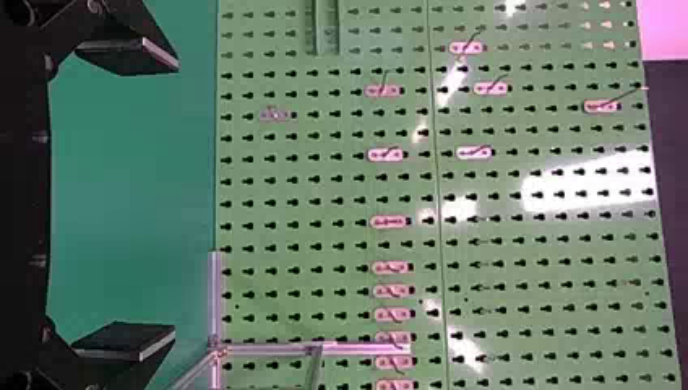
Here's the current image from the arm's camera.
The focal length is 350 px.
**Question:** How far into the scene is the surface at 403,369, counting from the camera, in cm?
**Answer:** 74.4 cm

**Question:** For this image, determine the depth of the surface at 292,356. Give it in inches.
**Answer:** 29.3 in

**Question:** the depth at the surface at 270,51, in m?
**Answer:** 0.815 m

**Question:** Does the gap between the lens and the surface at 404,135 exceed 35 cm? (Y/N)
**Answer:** Y

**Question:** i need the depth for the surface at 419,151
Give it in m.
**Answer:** 0.791 m

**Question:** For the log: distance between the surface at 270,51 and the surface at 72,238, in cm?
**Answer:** 59.9 cm

